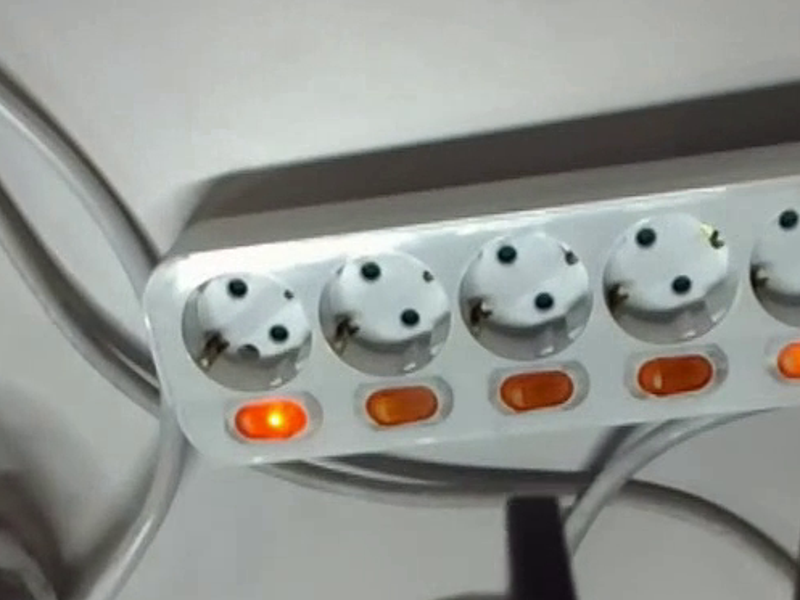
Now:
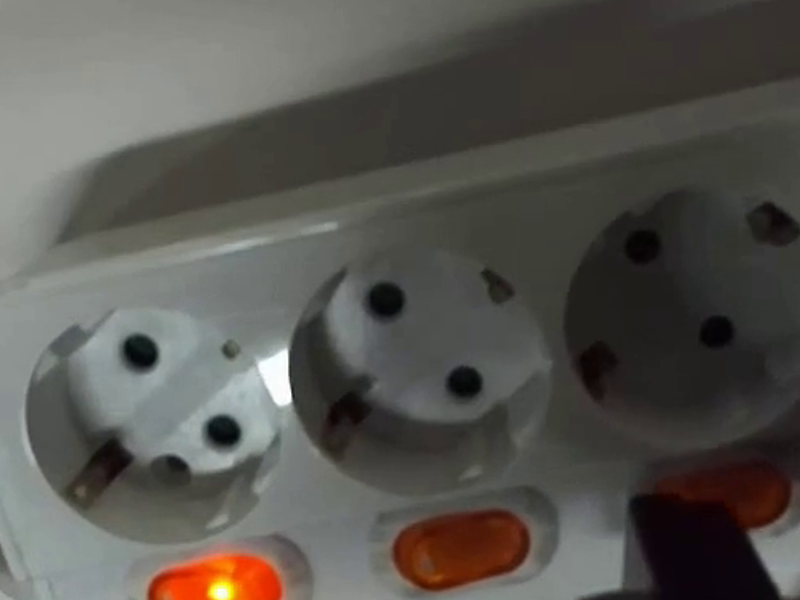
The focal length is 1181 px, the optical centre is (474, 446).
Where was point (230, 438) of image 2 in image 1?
[282, 337]
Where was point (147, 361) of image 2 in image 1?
[240, 293]
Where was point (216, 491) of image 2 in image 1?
[273, 365]
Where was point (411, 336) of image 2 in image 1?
[382, 291]
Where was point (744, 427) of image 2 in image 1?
[550, 353]
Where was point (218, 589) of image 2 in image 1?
[272, 418]
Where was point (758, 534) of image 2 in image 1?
[558, 409]
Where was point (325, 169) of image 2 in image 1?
[342, 191]
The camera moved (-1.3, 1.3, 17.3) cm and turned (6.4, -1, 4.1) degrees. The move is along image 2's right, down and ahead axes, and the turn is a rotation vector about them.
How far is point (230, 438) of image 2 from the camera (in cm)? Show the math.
In image 1: (282, 337)
Lens distortion: small
With the camera's turn undone = (282, 337) rotated by (-6.4, 1, -4.1) degrees = (301, 482)
Parallax in x = 301 - 230 = 71 px
Pixels from centre = 301 - 474 = -173 px
Depth = (focal length * move right - pixels from centre * move ahead) / parallax = (1181 * (-1.3) - (-173) * 17.3) / 71 = (-1535.3 - (-2992.9)) / 71 = 1457.6 / 71 = 20.5 cm
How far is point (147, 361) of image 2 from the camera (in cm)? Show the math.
In image 1: (240, 293)
Lens distortion: small
With the camera's turn undone = (240, 293) rotated by (-6.4, 1, -4.1) degrees = (257, 442)
Parallax in x = 257 - 147 = 110 px
Pixels from centre = 257 - 474 = -217 px
Depth = (focal length * move right - pixels from centre * move ahead) / parallax = (1181 * (-1.3) - (-217) * 17.3) / 110 = (-1535.3 - (-3754.1)) / 110 = 2218.8 / 110 = 20.2 cm
